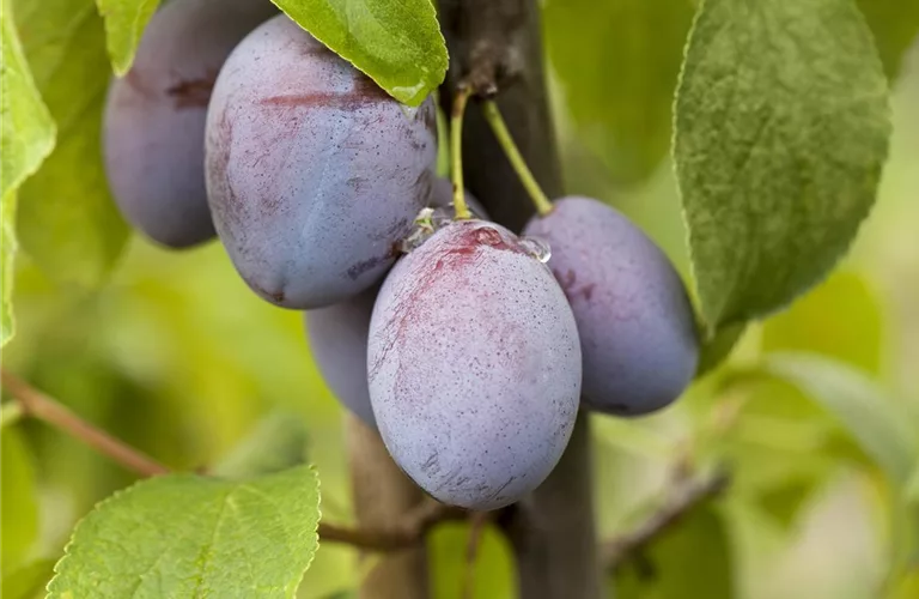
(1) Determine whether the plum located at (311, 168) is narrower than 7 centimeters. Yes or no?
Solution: Yes.
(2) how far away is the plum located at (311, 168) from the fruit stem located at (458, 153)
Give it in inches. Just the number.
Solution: 1.0
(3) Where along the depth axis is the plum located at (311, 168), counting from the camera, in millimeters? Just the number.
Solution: 264
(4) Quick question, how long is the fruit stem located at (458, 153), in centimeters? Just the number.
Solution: 2.1
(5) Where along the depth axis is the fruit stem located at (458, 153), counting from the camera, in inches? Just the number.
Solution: 10.8
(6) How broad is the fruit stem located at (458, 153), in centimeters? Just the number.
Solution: 0.2
